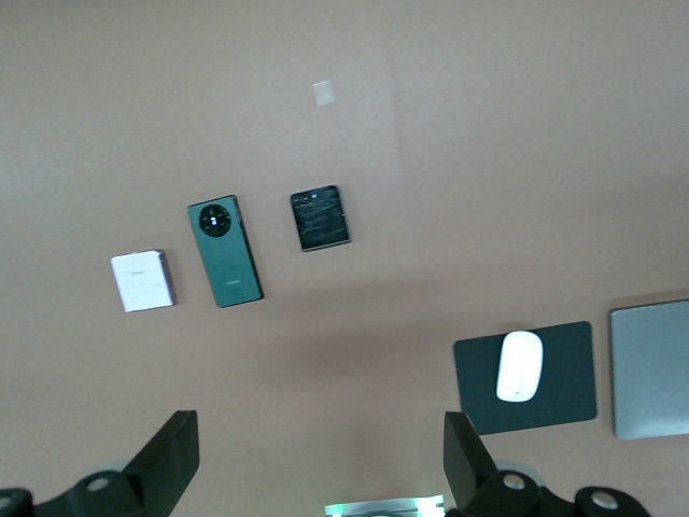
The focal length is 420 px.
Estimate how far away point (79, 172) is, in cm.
60.0
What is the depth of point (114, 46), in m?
0.56
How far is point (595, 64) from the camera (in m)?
0.55
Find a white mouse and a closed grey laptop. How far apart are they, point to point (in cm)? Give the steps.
White mouse: at (520, 365), depth ≈ 61.5 cm
Closed grey laptop: at (650, 369), depth ≈ 62.1 cm
Offset in the image plane ≈ 20.0 cm
Depth offset = 62.1 - 61.5 = 0.6 cm
Distance = √(offset in the image plane² + depth offset²) = √(20.0² + 0.6²) = 20.0 cm
